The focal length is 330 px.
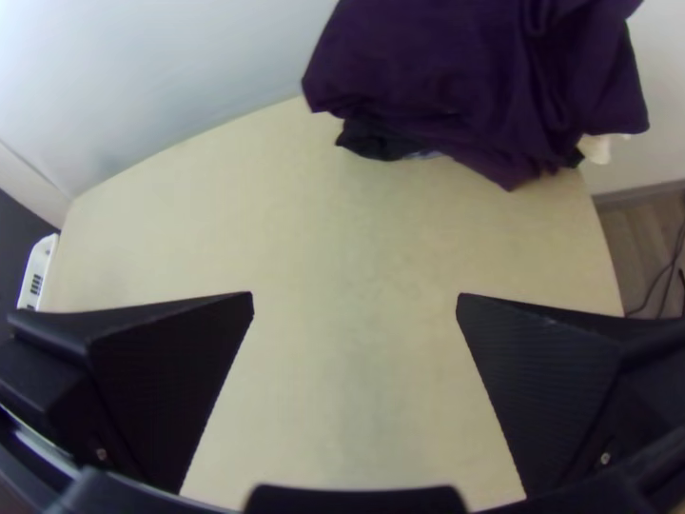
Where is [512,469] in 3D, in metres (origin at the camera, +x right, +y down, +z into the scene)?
(0.135, 0.182, 0.201)

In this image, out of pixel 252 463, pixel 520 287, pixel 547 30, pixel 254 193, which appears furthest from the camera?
pixel 254 193

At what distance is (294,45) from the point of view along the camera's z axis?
1.649 feet

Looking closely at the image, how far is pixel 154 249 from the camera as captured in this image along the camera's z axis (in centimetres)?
47.0

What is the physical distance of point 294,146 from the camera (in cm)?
43.1

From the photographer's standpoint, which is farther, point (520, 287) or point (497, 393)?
point (520, 287)

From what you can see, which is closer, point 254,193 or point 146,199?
point 254,193

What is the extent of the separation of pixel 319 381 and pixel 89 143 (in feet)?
3.19

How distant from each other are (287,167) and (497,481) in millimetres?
427

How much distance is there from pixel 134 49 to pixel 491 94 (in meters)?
0.69

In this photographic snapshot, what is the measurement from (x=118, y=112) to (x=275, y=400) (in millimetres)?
789

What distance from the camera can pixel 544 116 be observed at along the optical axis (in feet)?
0.56

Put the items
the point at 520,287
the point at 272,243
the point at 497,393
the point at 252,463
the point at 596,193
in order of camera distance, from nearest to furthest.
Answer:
the point at 497,393 → the point at 520,287 → the point at 252,463 → the point at 272,243 → the point at 596,193

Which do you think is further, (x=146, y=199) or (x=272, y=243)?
(x=146, y=199)

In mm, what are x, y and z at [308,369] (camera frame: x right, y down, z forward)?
(-33, 110, 305)

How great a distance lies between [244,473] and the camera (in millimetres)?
283

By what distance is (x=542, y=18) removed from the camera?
4.87 inches

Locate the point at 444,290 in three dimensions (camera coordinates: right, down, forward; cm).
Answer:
(9.1, 3.2, 28.4)

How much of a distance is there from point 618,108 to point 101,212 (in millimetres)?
902

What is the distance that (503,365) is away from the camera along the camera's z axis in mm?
77

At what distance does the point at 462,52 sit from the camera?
18.3 centimetres

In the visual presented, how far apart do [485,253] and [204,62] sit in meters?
0.62

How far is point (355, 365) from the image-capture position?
289mm
